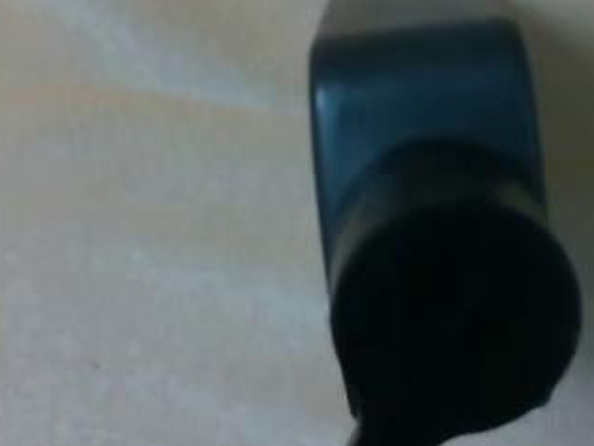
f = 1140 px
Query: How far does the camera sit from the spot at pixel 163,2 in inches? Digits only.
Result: 10.6
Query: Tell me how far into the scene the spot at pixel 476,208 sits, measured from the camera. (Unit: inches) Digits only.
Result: 5.6
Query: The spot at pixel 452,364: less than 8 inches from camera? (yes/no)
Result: Yes
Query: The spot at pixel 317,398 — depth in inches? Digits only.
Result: 11.8
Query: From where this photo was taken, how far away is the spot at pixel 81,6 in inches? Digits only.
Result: 10.7
